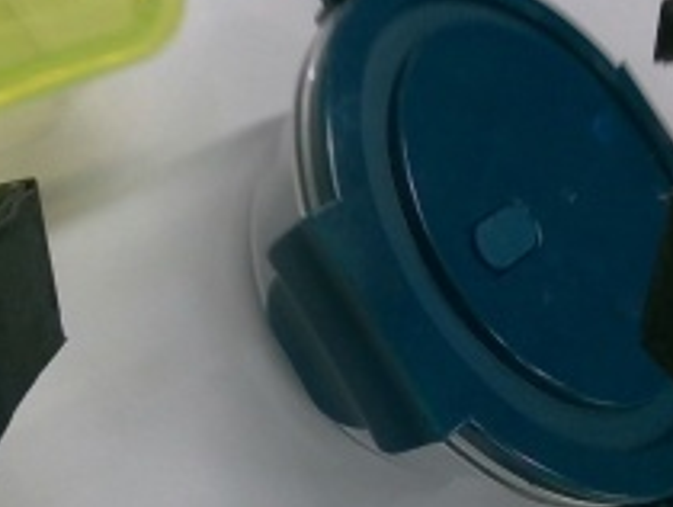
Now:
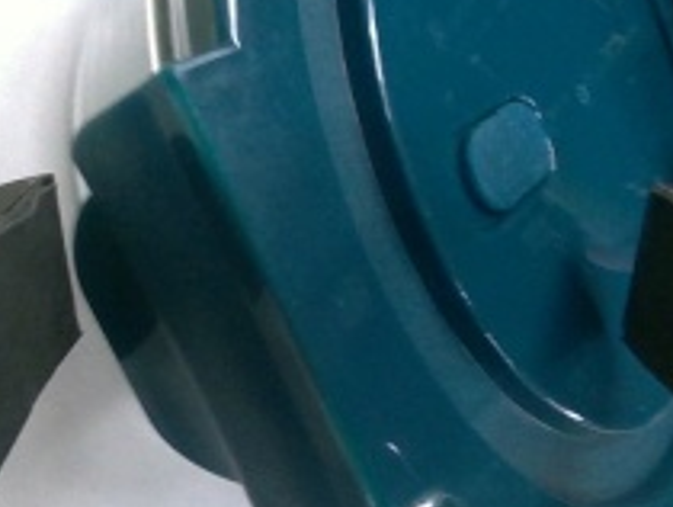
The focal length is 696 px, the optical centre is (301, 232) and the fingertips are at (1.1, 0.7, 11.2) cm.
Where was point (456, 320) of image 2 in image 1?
[476, 330]
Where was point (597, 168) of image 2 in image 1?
[578, 240]
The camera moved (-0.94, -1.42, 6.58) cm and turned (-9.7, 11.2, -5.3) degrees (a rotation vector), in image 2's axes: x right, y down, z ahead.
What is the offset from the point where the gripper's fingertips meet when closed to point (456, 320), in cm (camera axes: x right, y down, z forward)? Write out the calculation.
In image 1: (476, 330)
Lens distortion: small
Without the rotation = (476, 330) rotated by (9.7, -11.2, 5.3) degrees = (331, 219)
Parallax in x = 331 - 456 = -125 px
Pixels from centre = 331 - 301 = 30 px
Depth = (focal length × move right - pixels from centre × move ahead) / parallax = (696 × (-0.94) - 30 × 6.58) / (-125) = (-654.24 - 197.4) / (-125) = -851.64 / (-125) = 6.8 cm
Right of the camera = (x - centre x) × depth / focal length = (456 - 301) × 6.8 / 696 = 1.5 cm
Down from the camera = (y - centre y) × depth / focal length = (320 - 232) × 6.8 / 696 = 0.9 cm
From the fingertips = (right, down, depth) - fingertips = (1.5, 0.9, 6.8) - (1.1, 0.7, 11.2) = (0.4, 0.2, -4.4) cm
Between the fingers? maybe
